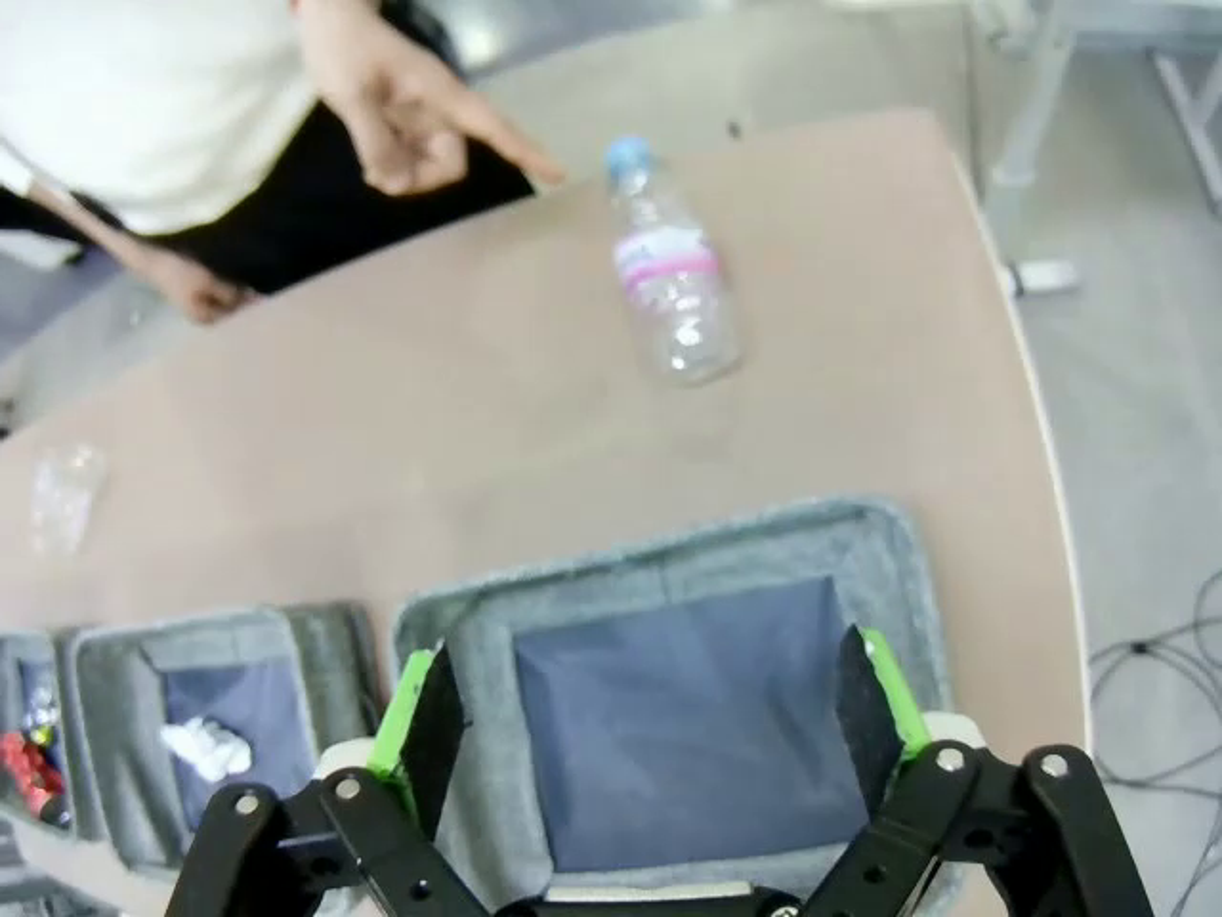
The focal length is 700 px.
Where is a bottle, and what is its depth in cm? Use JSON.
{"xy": [669, 268], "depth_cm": 40.4}
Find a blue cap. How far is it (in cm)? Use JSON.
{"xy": [631, 153], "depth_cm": 43.5}
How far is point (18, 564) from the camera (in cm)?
66.3
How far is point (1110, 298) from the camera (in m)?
1.113
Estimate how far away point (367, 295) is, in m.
0.530
